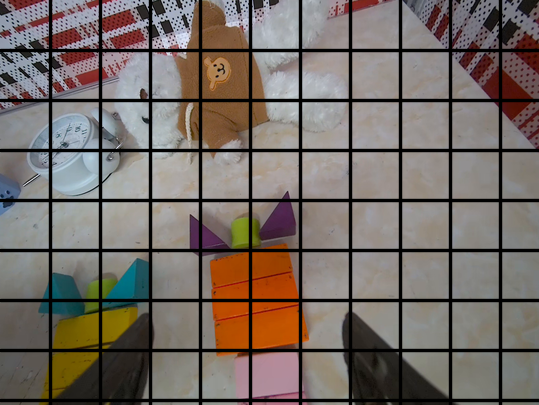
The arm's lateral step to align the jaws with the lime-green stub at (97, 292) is 6.8 inches left.
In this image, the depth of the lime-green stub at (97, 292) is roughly 10.5 inches.
